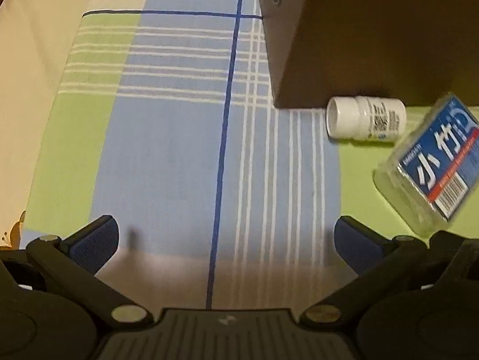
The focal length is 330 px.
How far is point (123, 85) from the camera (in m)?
0.215
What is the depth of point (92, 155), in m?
0.196
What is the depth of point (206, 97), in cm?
21.2
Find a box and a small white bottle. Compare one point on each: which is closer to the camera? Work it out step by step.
Box: pixel (346, 25), depth ≈ 13.4 cm
Small white bottle: pixel (361, 118), depth ≈ 18.2 cm
Compare the depths: 13.4 < 18.2
Answer: box
